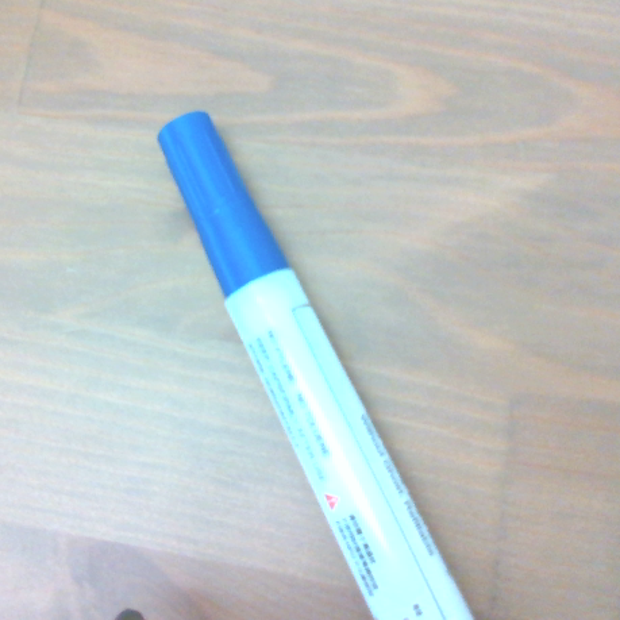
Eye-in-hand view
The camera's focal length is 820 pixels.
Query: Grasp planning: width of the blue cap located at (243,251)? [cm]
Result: ~1.3 centimetres
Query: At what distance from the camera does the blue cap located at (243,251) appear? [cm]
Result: ~16.8 centimetres
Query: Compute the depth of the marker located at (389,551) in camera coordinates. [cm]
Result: ~15.3 centimetres
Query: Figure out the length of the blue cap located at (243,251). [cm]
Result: ~3.9 centimetres
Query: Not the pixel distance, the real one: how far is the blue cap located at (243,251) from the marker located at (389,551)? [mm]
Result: ~64 millimetres
